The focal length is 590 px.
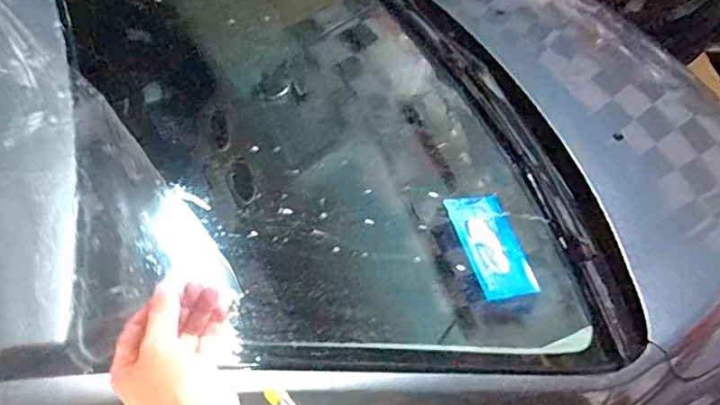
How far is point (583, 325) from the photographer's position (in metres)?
1.055

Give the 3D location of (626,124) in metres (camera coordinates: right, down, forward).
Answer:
(1.015, -0.296, 2.300)

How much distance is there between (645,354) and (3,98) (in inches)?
42.79

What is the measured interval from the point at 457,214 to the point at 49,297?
0.716 metres

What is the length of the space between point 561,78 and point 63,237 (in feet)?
7.578

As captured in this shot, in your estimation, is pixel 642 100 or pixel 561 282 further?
pixel 642 100

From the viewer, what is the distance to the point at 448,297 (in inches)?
41.50

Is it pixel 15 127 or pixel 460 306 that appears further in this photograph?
pixel 460 306

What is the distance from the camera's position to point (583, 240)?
1.209 meters

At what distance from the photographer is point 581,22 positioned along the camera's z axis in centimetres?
229.6

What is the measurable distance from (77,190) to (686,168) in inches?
81.71

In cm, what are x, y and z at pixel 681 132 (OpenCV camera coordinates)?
(112.7, -24.4, 212.0)

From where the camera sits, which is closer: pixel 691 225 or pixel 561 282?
pixel 561 282

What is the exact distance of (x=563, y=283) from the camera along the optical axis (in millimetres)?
1094

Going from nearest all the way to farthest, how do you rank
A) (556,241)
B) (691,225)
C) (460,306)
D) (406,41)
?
(460,306)
(556,241)
(406,41)
(691,225)

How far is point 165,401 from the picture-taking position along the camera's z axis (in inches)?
15.19

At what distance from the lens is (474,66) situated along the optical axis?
148.3 centimetres

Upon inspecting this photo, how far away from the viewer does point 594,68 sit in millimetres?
2342

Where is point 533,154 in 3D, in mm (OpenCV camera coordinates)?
(388, -105, 1343)

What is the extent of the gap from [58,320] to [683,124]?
211.5 centimetres

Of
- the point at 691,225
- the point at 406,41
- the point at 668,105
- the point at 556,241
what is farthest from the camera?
the point at 668,105

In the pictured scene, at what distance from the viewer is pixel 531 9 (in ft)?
8.109

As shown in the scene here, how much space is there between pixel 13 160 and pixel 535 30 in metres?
2.293
